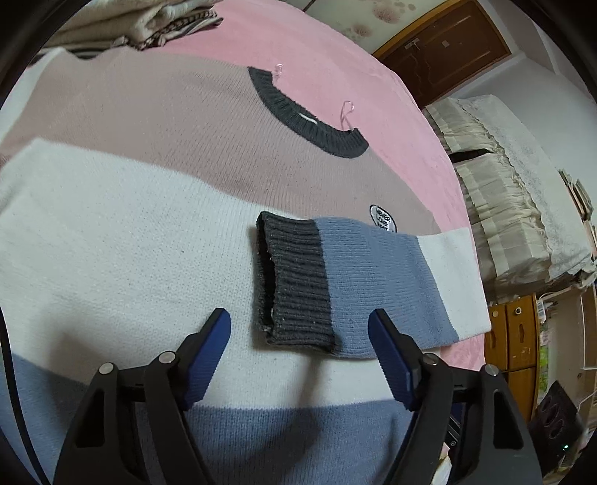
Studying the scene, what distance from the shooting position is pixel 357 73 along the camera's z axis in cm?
47.4

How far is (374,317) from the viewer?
0.107 meters

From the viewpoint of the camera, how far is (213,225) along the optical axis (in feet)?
0.422

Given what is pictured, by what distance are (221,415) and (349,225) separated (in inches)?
6.19

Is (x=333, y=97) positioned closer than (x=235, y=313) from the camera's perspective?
No

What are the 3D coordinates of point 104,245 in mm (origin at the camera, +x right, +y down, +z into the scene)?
(-100, -4, 88)

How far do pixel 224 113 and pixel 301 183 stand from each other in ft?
0.296

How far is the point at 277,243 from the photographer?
0.137 m

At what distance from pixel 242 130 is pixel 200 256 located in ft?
0.367

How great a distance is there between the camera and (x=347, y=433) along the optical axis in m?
0.126

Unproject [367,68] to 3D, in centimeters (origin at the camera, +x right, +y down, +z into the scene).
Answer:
(26.2, -68.7, 61.7)

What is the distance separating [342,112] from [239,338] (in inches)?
12.75

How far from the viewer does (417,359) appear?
0.072 metres

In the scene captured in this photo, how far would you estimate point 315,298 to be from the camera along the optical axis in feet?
0.455

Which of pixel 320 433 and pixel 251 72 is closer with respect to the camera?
pixel 320 433

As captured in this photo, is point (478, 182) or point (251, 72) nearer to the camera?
point (251, 72)

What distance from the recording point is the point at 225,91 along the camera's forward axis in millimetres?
164
